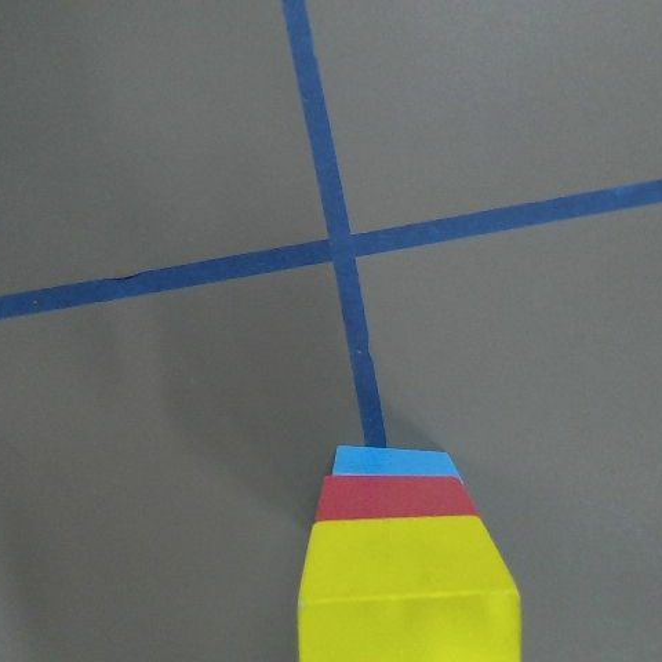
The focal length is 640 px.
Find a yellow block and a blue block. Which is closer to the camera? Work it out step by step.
Yellow block: at (406, 589), depth ≈ 15.6 cm
Blue block: at (355, 461), depth ≈ 26.3 cm
Compare the depths: 15.6 < 26.3
Closer to the camera: yellow block
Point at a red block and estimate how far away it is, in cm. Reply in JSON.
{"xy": [348, 502], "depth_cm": 21.0}
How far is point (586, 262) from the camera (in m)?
0.28
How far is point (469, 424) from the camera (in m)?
0.29
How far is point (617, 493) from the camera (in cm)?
29.2
